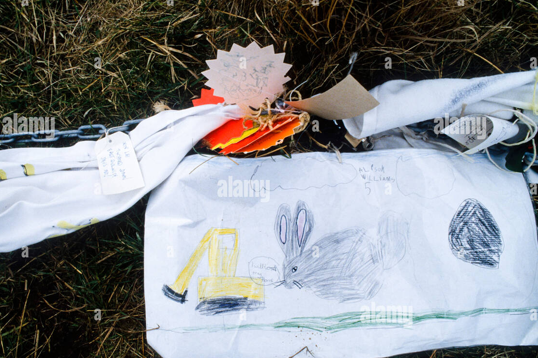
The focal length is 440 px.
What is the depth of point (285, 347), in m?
0.518
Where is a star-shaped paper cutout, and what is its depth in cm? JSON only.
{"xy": [247, 74], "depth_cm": 46.8}
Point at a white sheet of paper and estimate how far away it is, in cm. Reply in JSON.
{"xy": [343, 256], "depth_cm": 51.5}
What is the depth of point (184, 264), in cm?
51.7
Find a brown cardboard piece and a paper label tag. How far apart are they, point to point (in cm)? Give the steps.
Brown cardboard piece: at (338, 101), depth ~ 46.2 cm
Paper label tag: at (480, 131), depth ~ 50.5 cm
Offset across the image ~ 17.2 cm
Depth offset = 50.5 - 46.2 = 4.3 cm
Distance = sqrt(offset across the image**2 + depth offset**2) = sqrt(17.2**2 + 4.3**2) = 17.7 cm
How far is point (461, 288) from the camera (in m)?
0.510
